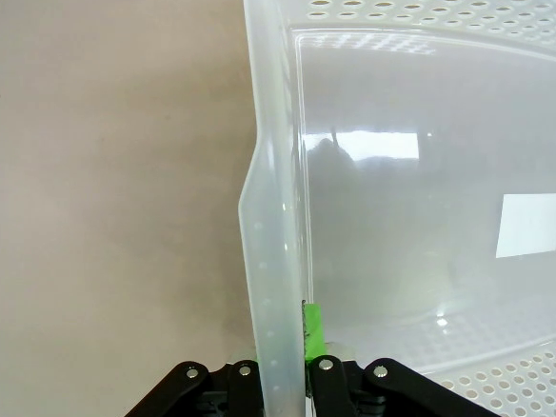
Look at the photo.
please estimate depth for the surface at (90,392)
About 0.186 meters
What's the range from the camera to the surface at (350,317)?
About 0.189 meters
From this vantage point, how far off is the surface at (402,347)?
About 0.188 meters
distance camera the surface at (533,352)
About 0.190 meters
